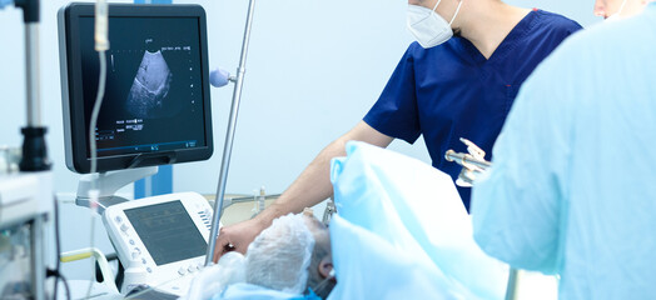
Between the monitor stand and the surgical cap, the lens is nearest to the surgical cap.
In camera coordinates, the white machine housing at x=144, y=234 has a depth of 2.58 metres.
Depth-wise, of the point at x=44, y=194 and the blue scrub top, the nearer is the point at x=44, y=194.
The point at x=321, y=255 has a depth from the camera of 2.13 metres.
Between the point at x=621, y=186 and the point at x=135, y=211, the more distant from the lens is the point at x=135, y=211.
